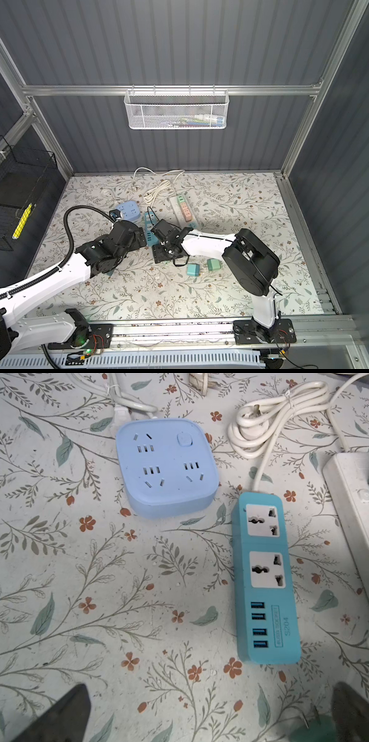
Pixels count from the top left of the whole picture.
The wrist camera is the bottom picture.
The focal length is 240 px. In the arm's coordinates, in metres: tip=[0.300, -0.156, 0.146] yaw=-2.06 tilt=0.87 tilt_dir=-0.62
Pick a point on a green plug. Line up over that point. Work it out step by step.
Green plug: at (313, 740)
Going straight down, the gripper lands at: (183, 681)
Offset right in the image: about 0.106 m
Offset up in the image: about -0.041 m
Image right, in the arm's axes = (cos(yaw), sin(yaw)) = (cos(-2.06), sin(-2.06)) = (-0.470, -0.883)
Image up, in the arm's axes = (-sin(yaw), cos(yaw)) = (0.883, -0.470)
Move = offset right * image right + offset up * image up = 0.106 * (-0.470, -0.883) + (-0.041) * (0.883, -0.470) = (-0.086, -0.074) m
New position = tip + move = (0.300, -0.156) + (-0.086, -0.074) = (0.214, -0.230) m
Distance to move = sqrt((-0.086)^2 + (-0.074)^2) = 0.113 m
Lined up before the move (within 0.02 m)? 0.113 >= 0.02, so no
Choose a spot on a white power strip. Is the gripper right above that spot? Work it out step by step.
White power strip: at (359, 521)
Going straight down, the gripper lands at: (183, 681)
Offset right in the image: about 0.188 m
Offset up in the image: about 0.151 m
Image right, in the arm's axes = (cos(yaw), sin(yaw)) = (cos(-2.06), sin(-2.06)) = (-0.470, -0.883)
Image up, in the arm's axes = (-sin(yaw), cos(yaw)) = (0.883, -0.470)
Move = offset right * image right + offset up * image up = 0.188 * (-0.470, -0.883) + 0.151 * (0.883, -0.470) = (0.045, -0.237) m
New position = tip + move = (0.300, -0.156) + (0.045, -0.237) = (0.345, -0.393) m
Distance to move = sqrt(0.045^2 + (-0.237)^2) = 0.241 m
Lined up (within 0.02 m)? 0.241 >= 0.02, so no
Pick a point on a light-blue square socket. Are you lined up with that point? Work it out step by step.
Light-blue square socket: at (166, 468)
Going straight down, the gripper lands at: (183, 681)
Offset right in the image: about -0.028 m
Offset up in the image: about 0.184 m
Image right, in the arm's axes = (cos(yaw), sin(yaw)) = (cos(-2.06), sin(-2.06)) = (-0.470, -0.883)
Image up, in the arm's axes = (-sin(yaw), cos(yaw)) = (0.883, -0.470)
Move = offset right * image right + offset up * image up = -0.028 * (-0.470, -0.883) + 0.184 * (0.883, -0.470) = (0.176, -0.062) m
New position = tip + move = (0.300, -0.156) + (0.176, -0.062) = (0.476, -0.218) m
Distance to move = sqrt(0.176^2 + (-0.062)^2) = 0.187 m
Lined up (within 0.02 m)? 0.187 >= 0.02, so no
